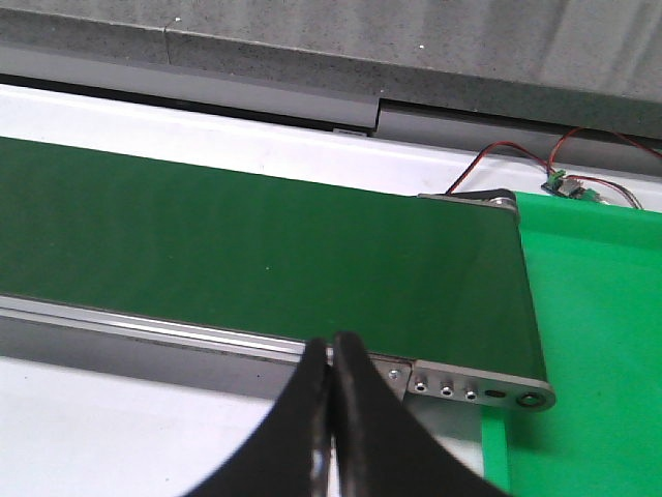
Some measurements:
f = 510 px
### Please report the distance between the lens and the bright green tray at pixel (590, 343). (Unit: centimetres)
Roughly 38.7 centimetres.

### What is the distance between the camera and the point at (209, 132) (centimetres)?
Close to 55.8 centimetres.

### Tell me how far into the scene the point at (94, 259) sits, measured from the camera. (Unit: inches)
It's about 12.8 inches away.

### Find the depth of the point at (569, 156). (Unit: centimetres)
Depth: 55.7 centimetres.

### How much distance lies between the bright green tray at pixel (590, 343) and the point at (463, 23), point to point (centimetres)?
Roughly 38.4 centimetres in a straight line.

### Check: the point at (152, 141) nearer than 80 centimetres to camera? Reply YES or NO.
YES

